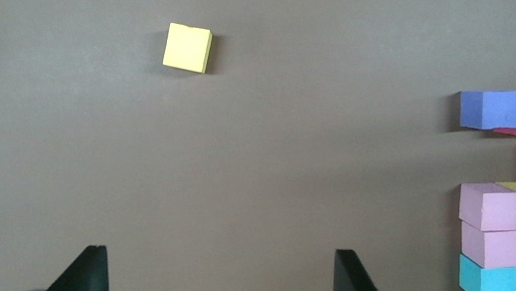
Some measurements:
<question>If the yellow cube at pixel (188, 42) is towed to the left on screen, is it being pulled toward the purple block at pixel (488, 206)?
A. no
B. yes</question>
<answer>A</answer>
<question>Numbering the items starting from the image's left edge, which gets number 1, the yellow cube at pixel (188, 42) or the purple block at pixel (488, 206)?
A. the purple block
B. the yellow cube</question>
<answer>B</answer>
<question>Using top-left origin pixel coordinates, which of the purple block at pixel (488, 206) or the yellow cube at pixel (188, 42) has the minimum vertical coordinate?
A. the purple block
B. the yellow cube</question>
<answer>B</answer>
